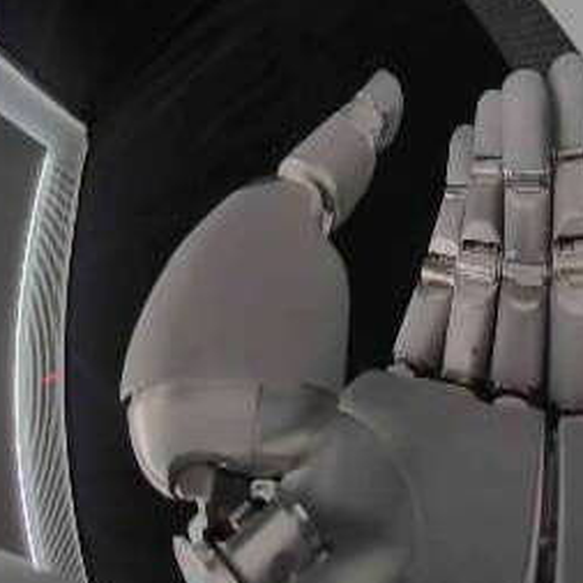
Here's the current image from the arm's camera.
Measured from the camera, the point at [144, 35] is 1.59 m away.
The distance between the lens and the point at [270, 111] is 1.25 m.
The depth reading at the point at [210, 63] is 1.46 m.
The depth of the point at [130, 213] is 1.60 m.
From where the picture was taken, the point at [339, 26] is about 1.14 m away.
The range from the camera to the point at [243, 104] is 1.32 m.
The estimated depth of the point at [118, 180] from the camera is 1.70 m.
